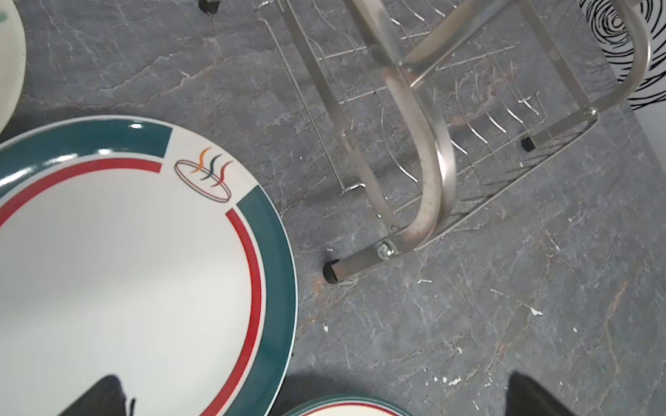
Operator: the depth at the teal-rimmed plate at (92, 295)?
Robot: 23.1 centimetres.
Operator: Which is further off, the surface at (403, 247) or the surface at (322, 219)?
Robot: The surface at (322, 219).
Operator: the surface at (551, 163) vs the surface at (664, 136), which is further away
Robot: The surface at (664, 136).
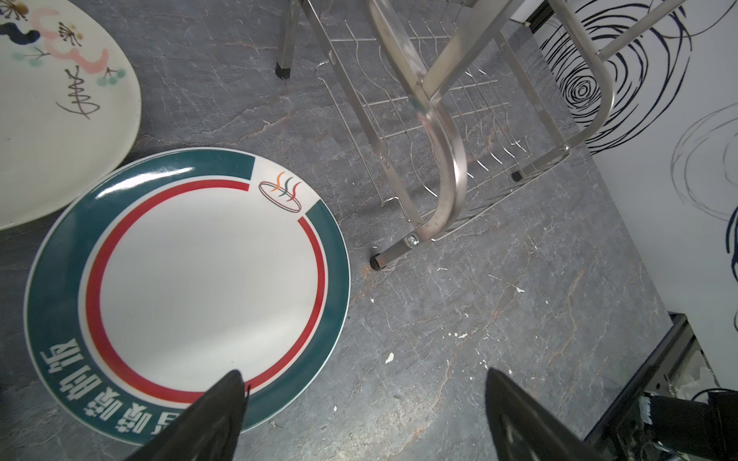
Operator: the depth at the teal-rimmed plate at (200, 279)?
Robot: 20.5 centimetres.
Operator: Which is further off, the surface at (494, 182) or the surface at (224, 272)?
Robot: The surface at (494, 182).
Operator: the surface at (281, 229) vs the surface at (77, 402), which is further away
Robot: The surface at (281, 229).
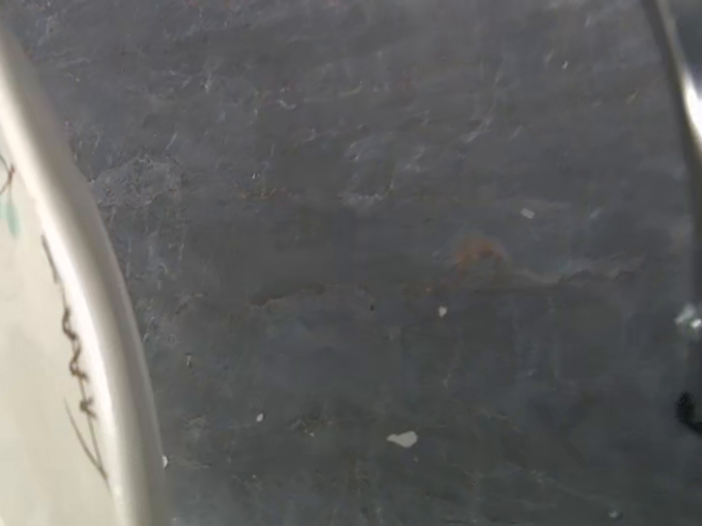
Operator: the depth at the surface at (126, 26)?
Robot: 44.9 centimetres.
Operator: Which is further off, the surface at (241, 93) or the surface at (502, 399)?
Robot: The surface at (241, 93).
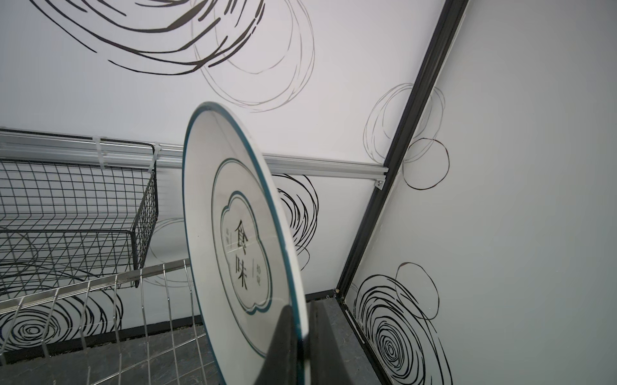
Operator: the depth at the black frame post at (380, 195)?
Robot: 59.5 centimetres.
Operator: Which is further off, the white teal-rimmed plate at (234, 233) or the surface at (103, 126)?
Robot: The surface at (103, 126).
